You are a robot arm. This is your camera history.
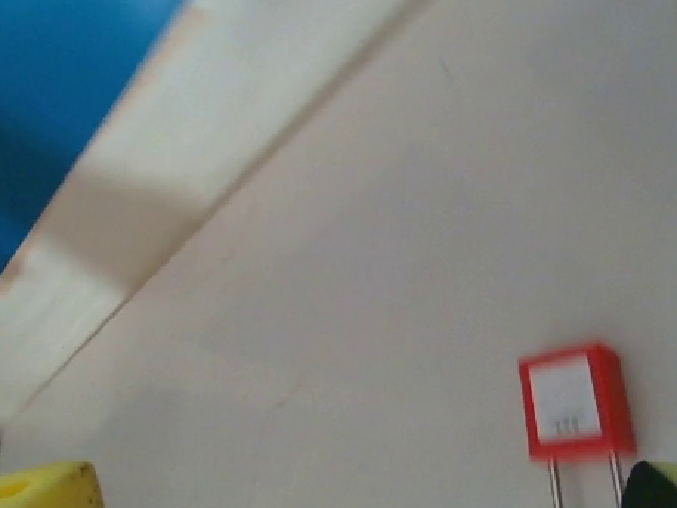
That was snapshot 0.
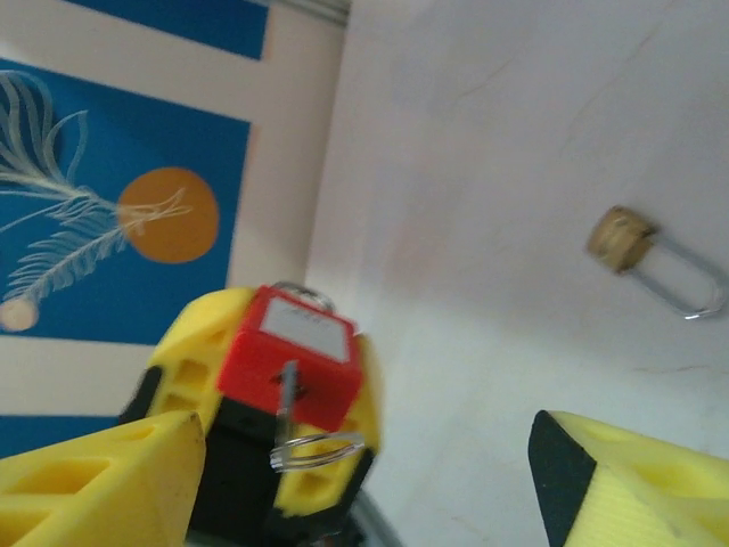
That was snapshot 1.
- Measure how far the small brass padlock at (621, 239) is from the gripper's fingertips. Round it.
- Distance is 0.20 m.
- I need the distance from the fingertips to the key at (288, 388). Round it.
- 0.03 m away.
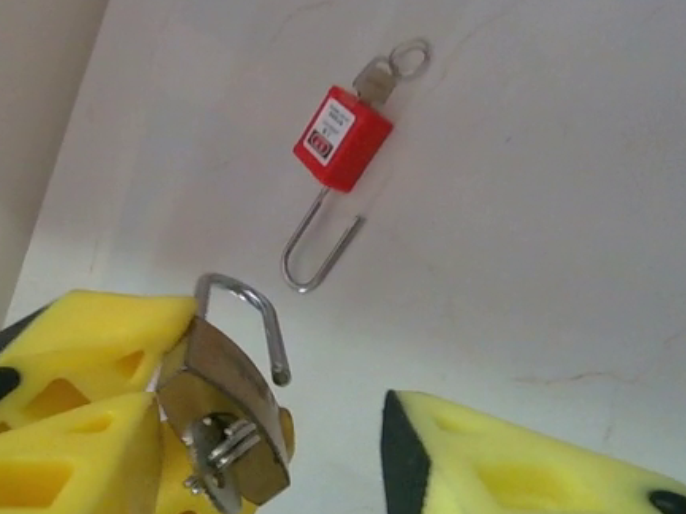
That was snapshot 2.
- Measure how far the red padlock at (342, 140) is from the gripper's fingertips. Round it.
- approx 0.24 m
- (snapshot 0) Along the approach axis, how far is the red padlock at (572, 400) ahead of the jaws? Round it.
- 0.12 m from the fingertips.
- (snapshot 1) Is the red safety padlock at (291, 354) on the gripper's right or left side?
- The answer is left.
